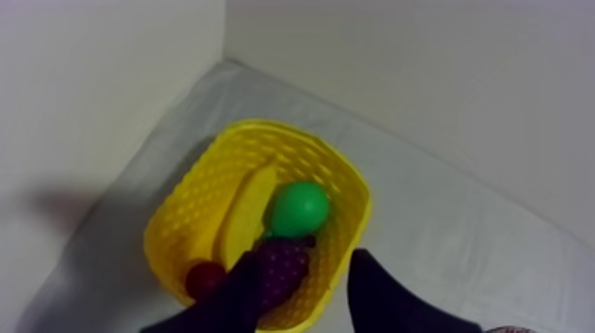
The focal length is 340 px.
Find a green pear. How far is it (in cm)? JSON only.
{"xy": [299, 208], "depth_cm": 40.1}
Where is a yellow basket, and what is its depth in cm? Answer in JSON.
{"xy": [336, 173], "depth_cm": 41.1}
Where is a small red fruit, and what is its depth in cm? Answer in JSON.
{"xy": [204, 277], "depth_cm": 33.0}
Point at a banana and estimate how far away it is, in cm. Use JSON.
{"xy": [245, 212], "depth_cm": 41.8}
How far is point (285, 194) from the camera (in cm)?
40.8
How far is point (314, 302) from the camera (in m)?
0.323
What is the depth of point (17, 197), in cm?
26.3
